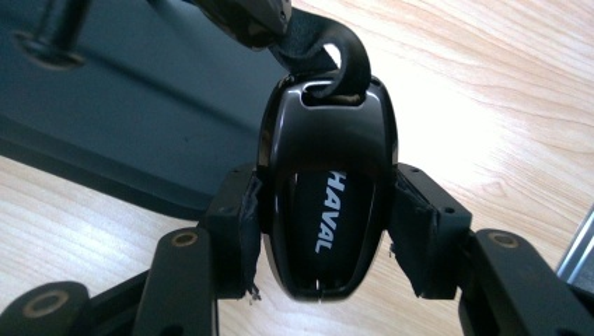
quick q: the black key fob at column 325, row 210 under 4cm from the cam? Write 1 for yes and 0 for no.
0

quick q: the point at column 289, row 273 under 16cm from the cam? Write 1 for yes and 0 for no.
1

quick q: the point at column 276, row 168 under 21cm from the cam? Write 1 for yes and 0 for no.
1

